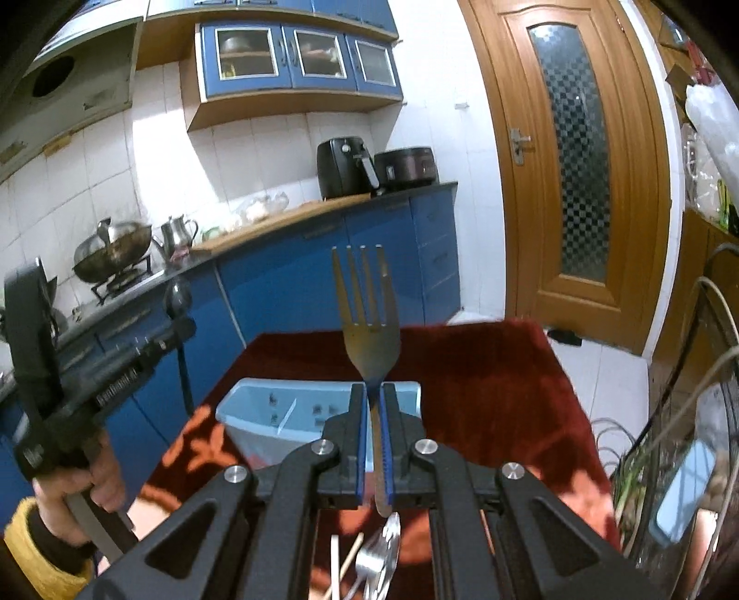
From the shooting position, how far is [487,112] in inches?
39.33

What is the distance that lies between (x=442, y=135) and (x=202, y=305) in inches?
54.04

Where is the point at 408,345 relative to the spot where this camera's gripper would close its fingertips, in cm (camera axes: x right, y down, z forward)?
(6.2, 0.5, 34.1)

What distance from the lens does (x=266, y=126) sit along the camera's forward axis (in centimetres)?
105.3

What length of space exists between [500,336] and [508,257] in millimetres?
1093

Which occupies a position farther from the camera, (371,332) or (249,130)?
(249,130)

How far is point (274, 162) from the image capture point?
114.5cm

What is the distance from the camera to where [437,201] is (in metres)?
1.29

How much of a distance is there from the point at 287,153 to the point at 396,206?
63.0cm

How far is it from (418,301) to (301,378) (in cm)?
99.8

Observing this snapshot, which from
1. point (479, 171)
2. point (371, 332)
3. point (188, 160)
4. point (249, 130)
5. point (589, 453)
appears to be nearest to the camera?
point (371, 332)

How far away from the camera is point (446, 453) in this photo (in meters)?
0.07

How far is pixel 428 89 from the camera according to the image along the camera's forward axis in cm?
110.9

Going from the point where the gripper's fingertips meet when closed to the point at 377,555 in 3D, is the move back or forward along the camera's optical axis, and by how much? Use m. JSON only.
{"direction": "forward", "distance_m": 0.053}

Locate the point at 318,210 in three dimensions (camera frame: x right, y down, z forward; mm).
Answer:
(-161, -346, 833)

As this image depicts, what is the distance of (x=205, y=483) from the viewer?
0.27 metres

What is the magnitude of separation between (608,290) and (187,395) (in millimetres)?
1537

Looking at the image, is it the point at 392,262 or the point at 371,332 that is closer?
the point at 371,332

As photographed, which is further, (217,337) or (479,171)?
(479,171)

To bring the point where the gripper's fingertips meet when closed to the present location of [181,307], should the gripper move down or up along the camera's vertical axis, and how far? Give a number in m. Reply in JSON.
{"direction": "up", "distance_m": 0.047}

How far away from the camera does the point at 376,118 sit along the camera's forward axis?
1404 millimetres

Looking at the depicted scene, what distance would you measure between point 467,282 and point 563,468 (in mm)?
1476

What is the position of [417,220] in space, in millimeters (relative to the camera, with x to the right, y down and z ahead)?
(214, -453, 1213)

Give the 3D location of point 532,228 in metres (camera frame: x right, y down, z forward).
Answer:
(0.794, -0.452, 1.169)

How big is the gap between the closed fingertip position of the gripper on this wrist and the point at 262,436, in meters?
0.14

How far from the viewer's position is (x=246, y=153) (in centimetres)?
103.8

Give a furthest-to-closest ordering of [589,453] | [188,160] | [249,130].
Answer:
[249,130], [188,160], [589,453]
